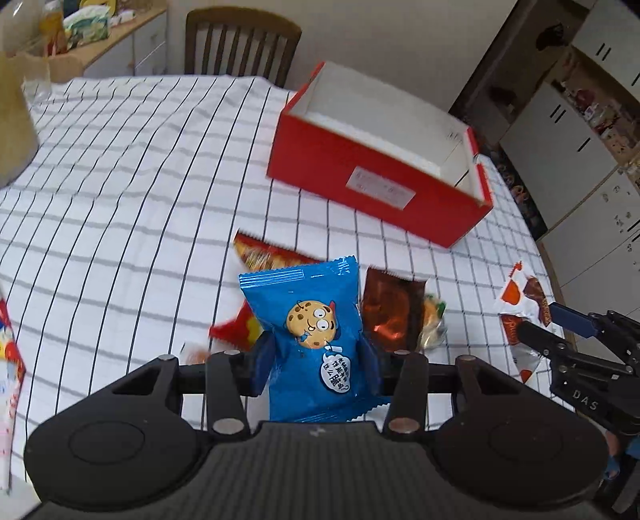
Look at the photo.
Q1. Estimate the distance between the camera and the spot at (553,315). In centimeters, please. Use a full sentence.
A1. From the lens, the spot at (553,315) is about 20.6 centimeters away.

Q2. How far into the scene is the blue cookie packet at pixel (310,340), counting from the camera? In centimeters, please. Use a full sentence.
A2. From where the picture was taken, the blue cookie packet at pixel (310,340) is about 13.9 centimeters away.

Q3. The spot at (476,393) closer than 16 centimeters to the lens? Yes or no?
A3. Yes.

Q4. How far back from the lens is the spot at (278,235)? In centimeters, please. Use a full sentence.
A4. The spot at (278,235) lies at roughly 34.4 centimeters from the camera.

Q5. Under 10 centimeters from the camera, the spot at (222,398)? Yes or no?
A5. Yes.

